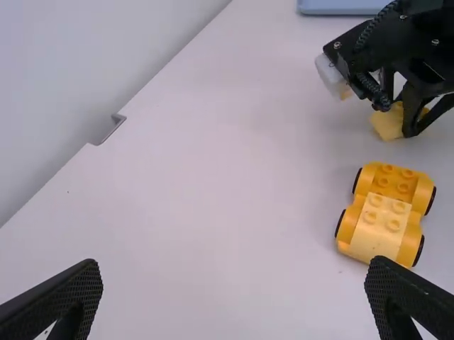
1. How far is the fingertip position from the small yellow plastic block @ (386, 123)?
Roughly 266 mm
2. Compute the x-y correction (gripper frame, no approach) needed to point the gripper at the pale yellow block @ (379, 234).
107 mm to the right and 57 mm down
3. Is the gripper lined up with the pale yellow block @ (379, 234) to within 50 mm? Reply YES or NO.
NO
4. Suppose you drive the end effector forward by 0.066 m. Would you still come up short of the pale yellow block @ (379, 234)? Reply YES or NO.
YES
